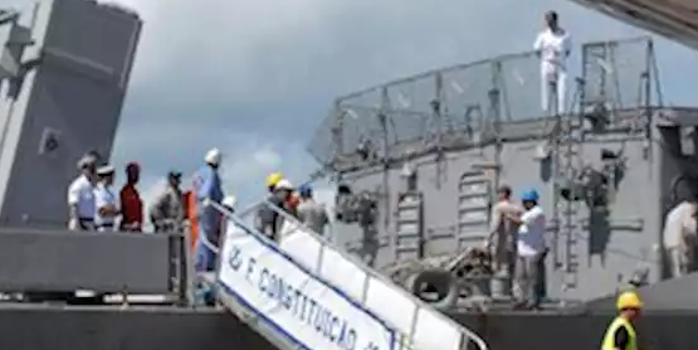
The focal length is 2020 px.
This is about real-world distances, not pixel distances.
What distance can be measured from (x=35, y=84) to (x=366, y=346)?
18.2ft

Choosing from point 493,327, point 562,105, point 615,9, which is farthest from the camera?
point 562,105

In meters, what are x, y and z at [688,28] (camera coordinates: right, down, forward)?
(2.71, -1.17, 16.14)

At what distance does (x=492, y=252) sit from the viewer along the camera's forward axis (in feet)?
70.3

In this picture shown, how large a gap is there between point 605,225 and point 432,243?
2.69m

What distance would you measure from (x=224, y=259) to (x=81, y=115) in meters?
3.43

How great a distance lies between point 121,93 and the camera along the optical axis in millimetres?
21199

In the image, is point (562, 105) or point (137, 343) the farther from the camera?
point (562, 105)

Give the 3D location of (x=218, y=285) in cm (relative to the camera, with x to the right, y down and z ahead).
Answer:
(-119, 100, 1839)

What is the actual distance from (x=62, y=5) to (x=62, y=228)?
126 inches

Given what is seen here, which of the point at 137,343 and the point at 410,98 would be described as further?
the point at 410,98

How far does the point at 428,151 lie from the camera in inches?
975

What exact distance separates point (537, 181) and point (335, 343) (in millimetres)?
6631

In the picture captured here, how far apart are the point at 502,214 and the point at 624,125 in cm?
210

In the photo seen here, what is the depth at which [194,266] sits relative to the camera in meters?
19.0

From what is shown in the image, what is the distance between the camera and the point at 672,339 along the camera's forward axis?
20.0m

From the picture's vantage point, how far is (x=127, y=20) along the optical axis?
21.1 m

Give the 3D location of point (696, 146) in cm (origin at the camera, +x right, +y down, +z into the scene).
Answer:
(379, -31, 2213)

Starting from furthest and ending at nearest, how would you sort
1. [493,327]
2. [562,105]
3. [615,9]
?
[562,105] > [493,327] > [615,9]

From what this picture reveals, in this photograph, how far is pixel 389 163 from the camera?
2544 centimetres

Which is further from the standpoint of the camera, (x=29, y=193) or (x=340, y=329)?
(x=29, y=193)

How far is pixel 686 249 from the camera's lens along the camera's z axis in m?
21.3

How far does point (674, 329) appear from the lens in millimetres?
19987
